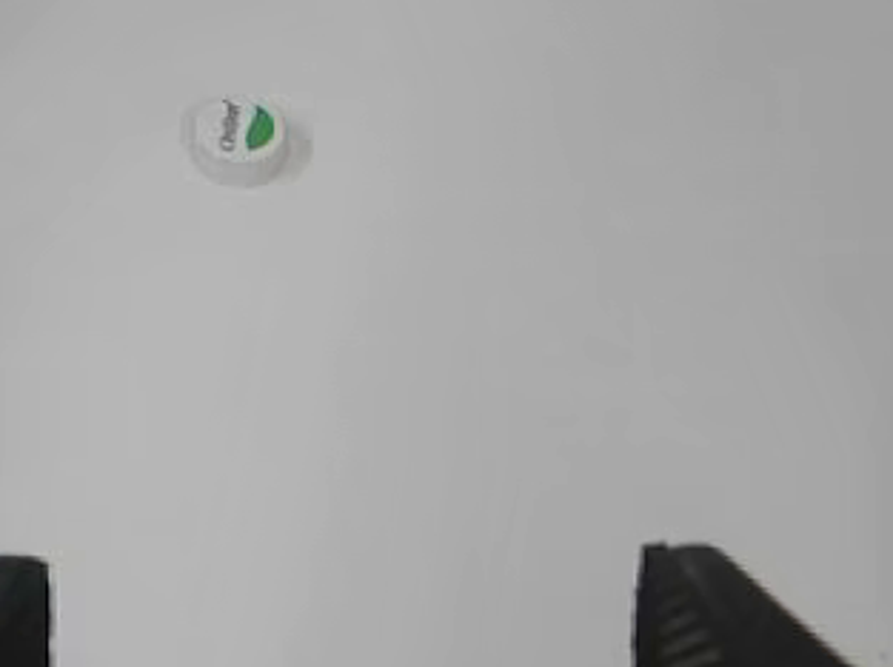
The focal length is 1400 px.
### How far back from the lens is the white cap (millimetres)?
451 millimeters.

### Does a 50 millimeters opening suffice to grasp the white cap across its width? (yes/no)
Yes.

